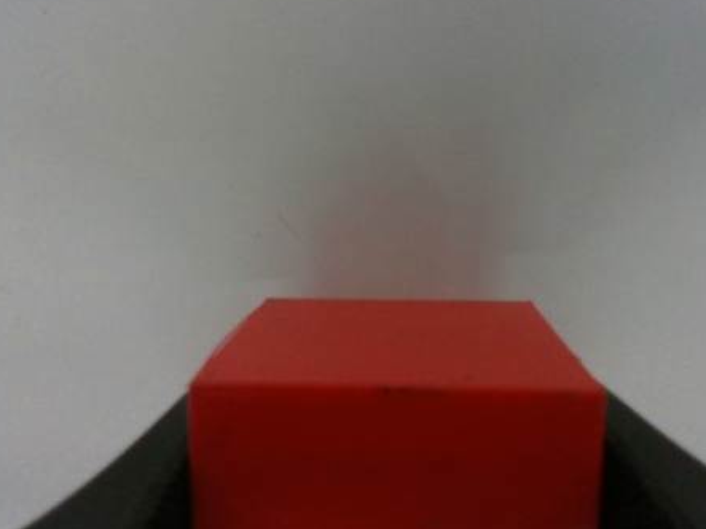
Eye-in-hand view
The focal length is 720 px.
closest to lens, the red cube @ (x=397, y=438) or the spot at (x=209, y=133): red cube @ (x=397, y=438)
more distant of the spot at (x=482, y=367) / the spot at (x=311, y=231): spot at (x=311, y=231)
distance from camera to the spot at (x=529, y=421) (inches): 4
depth of the spot at (x=496, y=133) (inches): 6
depth to the spot at (x=303, y=45) (inches): 6
straight-line distance the red cube @ (x=397, y=438) to the spot at (x=209, y=133) (inches): 3
